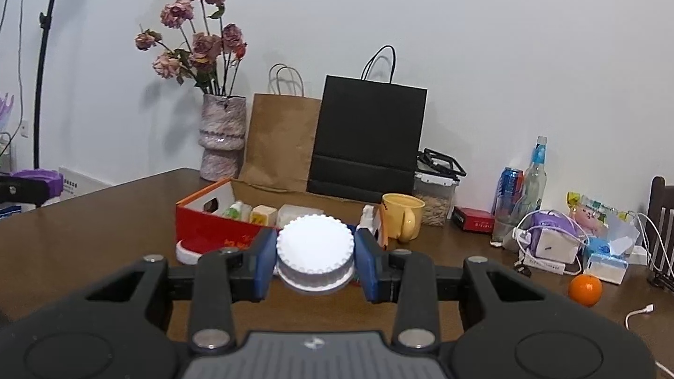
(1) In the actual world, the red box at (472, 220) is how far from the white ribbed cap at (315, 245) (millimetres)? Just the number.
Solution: 790
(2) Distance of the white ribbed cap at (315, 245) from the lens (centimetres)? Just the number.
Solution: 12.3
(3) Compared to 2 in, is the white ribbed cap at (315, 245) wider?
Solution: No.
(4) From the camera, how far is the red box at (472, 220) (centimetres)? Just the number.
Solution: 79.9
